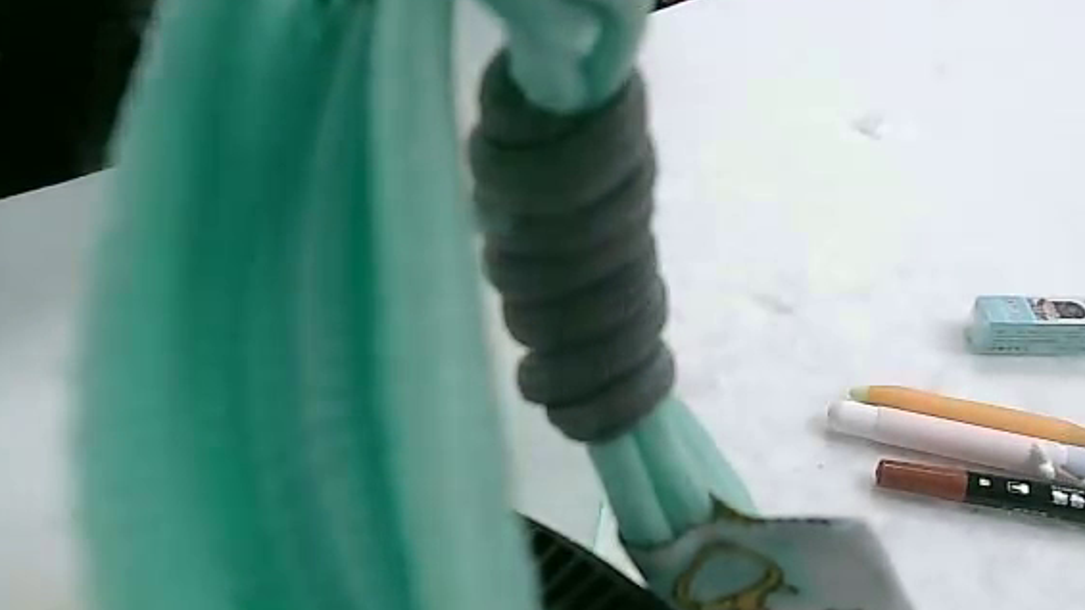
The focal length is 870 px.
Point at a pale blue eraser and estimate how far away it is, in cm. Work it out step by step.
Location: (1057, 325)
Edge pixels: (1056, 298), (1056, 355)
Size in pixels = 355 - 298 = 57 px
True size ≈ 2.0 cm
Depth = focal length × true size / size in pixels = 870 × 2.0 / 57 = 30.5 cm
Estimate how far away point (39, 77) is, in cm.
49.3
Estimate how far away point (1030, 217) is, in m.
0.367
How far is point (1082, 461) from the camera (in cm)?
26.8
